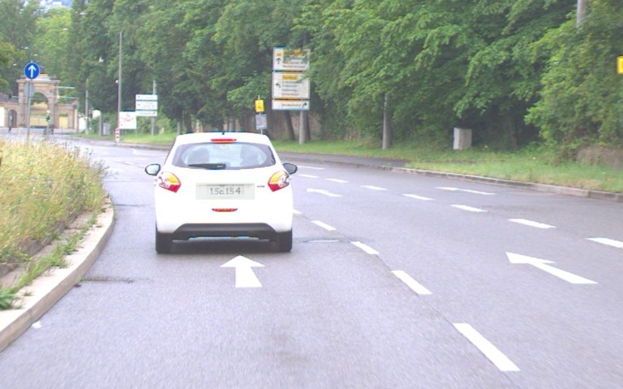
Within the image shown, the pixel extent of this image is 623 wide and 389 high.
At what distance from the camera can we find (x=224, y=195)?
80.2ft

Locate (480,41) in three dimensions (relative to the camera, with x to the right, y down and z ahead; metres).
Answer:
(5.56, -5.00, 68.65)

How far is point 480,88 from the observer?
70.2 metres

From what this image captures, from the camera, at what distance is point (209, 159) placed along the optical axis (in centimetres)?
2459

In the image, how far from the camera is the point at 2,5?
23.8 metres

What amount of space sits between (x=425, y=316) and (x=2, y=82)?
29.2 ft

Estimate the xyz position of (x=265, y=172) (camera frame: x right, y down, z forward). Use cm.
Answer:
(-54, -25, 2448)

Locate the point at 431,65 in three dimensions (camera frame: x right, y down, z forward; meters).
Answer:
(4.01, -4.30, 70.03)

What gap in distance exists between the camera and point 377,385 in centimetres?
1273

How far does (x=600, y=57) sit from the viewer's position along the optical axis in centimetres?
4947

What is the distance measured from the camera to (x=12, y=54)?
23568 millimetres

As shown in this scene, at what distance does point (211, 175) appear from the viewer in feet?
80.2

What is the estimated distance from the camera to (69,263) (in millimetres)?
20842
